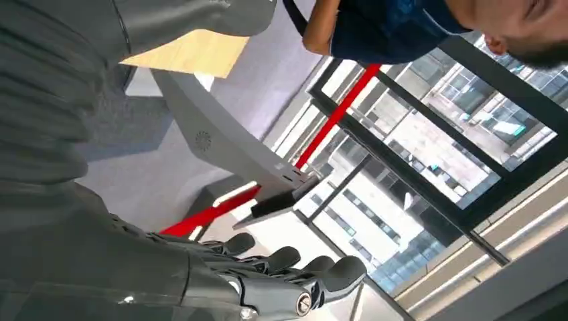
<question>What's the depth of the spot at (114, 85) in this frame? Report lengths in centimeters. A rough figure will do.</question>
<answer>135 cm</answer>
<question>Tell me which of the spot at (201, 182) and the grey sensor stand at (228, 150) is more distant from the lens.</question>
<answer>The spot at (201, 182)</answer>
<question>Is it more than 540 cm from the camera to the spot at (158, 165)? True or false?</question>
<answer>False</answer>
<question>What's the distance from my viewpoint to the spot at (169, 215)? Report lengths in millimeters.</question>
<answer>3052 mm</answer>
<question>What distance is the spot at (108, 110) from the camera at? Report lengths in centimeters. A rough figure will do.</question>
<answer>145 cm</answer>
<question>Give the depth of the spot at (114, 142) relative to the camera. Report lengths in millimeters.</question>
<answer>1644 mm</answer>
